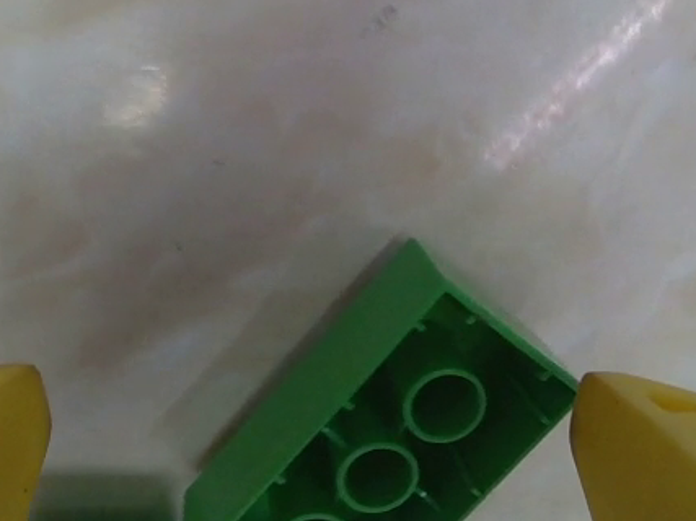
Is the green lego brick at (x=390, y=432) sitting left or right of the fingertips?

right

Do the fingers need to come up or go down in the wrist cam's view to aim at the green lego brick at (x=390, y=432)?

down

